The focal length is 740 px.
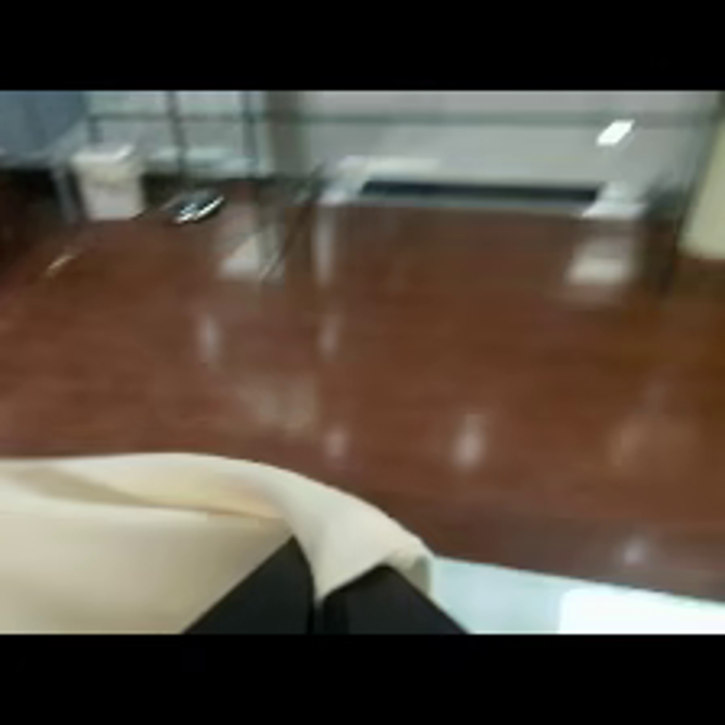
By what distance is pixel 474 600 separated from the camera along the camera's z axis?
0.78 meters

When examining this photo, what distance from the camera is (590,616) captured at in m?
0.76

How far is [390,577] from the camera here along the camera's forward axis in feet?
0.51

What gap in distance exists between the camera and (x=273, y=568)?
16.1 cm

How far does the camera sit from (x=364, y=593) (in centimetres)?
14.9

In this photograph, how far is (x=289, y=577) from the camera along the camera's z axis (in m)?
0.15

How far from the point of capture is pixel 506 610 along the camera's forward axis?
77.0 cm
